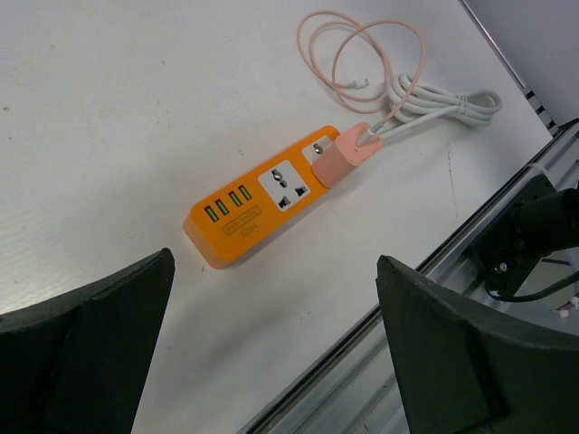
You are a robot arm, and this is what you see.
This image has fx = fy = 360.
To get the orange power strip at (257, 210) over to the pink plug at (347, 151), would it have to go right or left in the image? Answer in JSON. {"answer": "right"}
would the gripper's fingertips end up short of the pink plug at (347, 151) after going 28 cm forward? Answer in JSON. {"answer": false}
